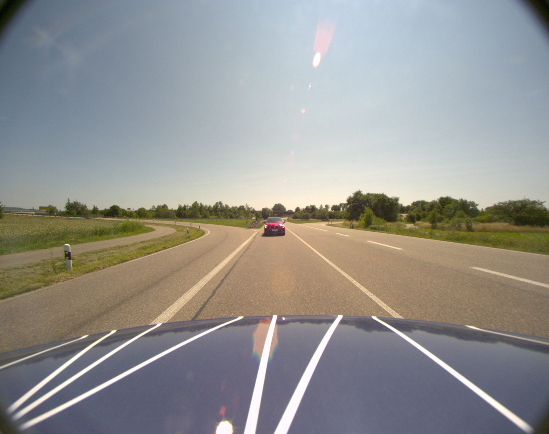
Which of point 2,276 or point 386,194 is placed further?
point 386,194

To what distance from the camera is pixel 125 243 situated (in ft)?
45.8

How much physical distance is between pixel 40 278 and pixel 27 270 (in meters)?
0.71

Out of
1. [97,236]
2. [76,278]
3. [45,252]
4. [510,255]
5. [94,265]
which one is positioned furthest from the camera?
[97,236]

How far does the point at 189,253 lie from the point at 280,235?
8.99m

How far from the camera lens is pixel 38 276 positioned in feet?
21.9

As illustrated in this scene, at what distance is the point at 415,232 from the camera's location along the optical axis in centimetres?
2073

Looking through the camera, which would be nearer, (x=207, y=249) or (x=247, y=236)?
(x=207, y=249)

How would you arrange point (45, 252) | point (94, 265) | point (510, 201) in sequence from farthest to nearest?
point (510, 201) → point (45, 252) → point (94, 265)

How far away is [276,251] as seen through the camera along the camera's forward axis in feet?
30.8

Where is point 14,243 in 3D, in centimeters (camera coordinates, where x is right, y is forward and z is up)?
(-1481, 1093, -137)

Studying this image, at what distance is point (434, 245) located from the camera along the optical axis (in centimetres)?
985

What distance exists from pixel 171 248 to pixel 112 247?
13.1 ft

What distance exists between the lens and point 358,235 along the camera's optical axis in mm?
15603

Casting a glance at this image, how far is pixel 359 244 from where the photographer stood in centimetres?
1057

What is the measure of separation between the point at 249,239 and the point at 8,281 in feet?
35.8

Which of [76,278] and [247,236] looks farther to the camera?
[247,236]

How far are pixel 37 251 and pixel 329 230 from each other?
70.1ft

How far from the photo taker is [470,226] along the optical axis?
99.1ft

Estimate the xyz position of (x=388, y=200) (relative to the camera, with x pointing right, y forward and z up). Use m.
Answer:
(25.93, 44.25, 4.27)

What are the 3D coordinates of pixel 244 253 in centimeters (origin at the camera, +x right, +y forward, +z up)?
(-148, 932, -165)

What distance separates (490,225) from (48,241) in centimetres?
6054

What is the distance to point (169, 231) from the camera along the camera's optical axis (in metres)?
26.4
